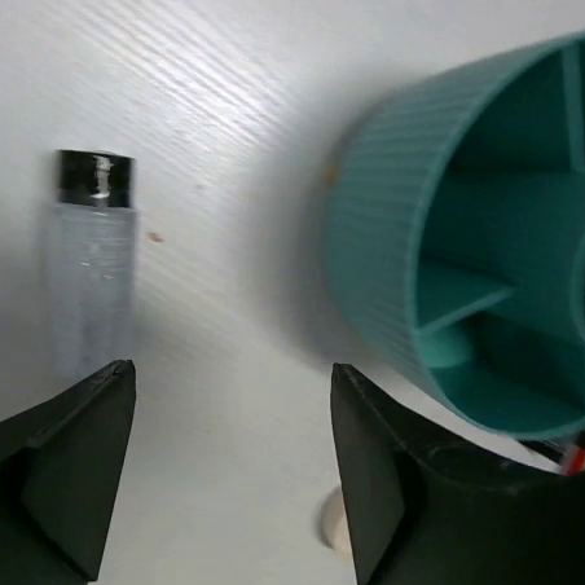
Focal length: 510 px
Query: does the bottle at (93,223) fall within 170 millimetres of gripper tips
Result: Yes
